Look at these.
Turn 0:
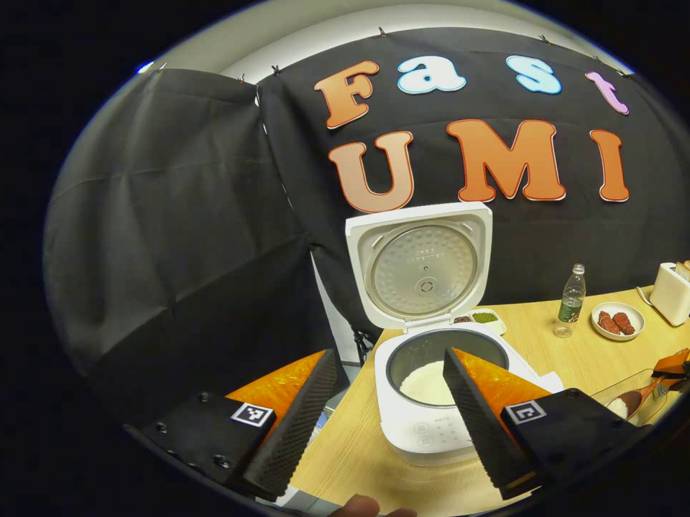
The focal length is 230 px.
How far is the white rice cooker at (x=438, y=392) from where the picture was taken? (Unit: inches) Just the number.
13.1
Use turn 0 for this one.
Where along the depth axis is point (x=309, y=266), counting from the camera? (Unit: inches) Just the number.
39.4
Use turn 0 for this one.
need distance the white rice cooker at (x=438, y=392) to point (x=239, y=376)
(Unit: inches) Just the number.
23.0
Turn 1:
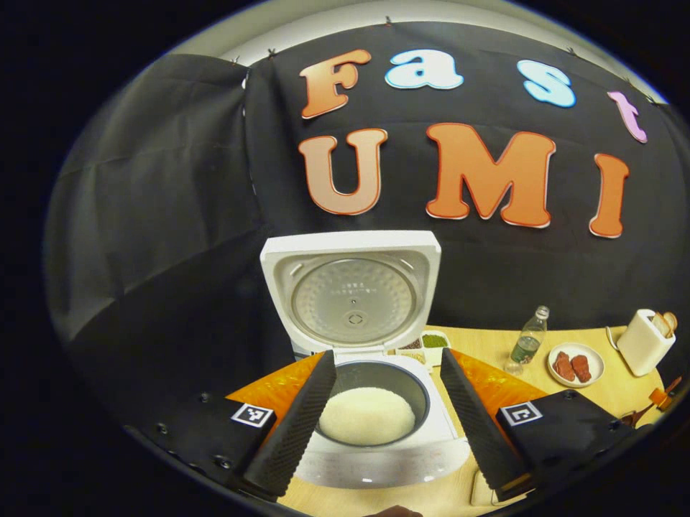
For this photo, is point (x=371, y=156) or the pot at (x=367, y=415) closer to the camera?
pot at (x=367, y=415)
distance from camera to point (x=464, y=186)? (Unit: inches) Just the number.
20.3
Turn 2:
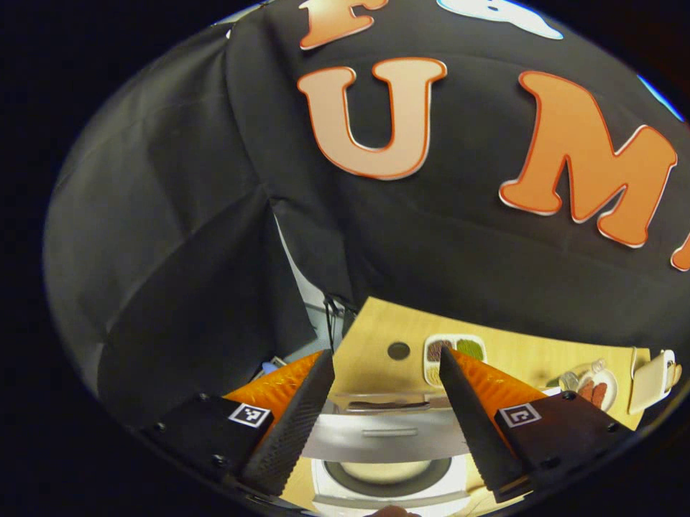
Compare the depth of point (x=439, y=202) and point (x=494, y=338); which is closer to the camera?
point (x=439, y=202)
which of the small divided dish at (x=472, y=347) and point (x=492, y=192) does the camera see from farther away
small divided dish at (x=472, y=347)
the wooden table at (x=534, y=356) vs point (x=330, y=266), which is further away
point (x=330, y=266)
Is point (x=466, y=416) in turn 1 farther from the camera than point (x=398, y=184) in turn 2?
No.
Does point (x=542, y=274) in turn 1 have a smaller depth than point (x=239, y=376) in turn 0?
Yes.
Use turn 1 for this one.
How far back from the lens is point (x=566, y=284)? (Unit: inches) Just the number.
16.8
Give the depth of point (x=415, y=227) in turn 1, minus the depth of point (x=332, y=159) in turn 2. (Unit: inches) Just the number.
5.4
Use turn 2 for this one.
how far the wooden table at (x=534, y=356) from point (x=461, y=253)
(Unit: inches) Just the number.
15.2
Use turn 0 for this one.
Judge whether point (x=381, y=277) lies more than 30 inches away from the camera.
No.
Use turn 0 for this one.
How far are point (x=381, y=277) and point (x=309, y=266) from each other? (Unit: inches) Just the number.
26.0
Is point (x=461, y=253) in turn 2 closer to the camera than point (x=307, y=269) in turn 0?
Yes.
